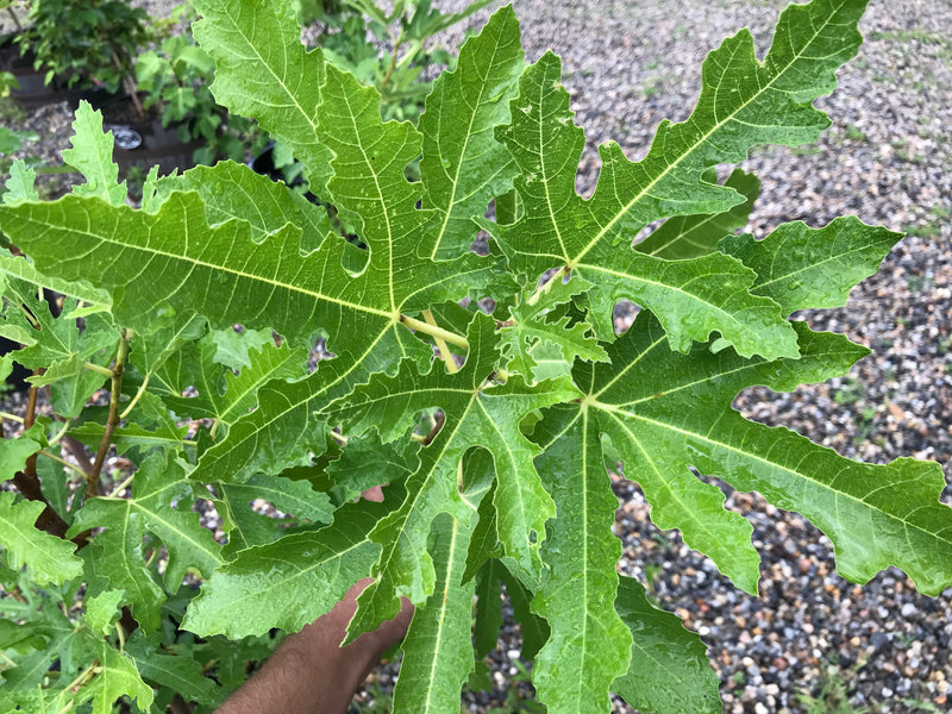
* **greater camera distance (point 182,528, point 606,242):** point 182,528
* **camera depth of the leaf petiole at pixel 434,331:** 46 centimetres
* **distance camera to point 665,160:** 43 centimetres
* **point 468,116 depth:** 43 centimetres
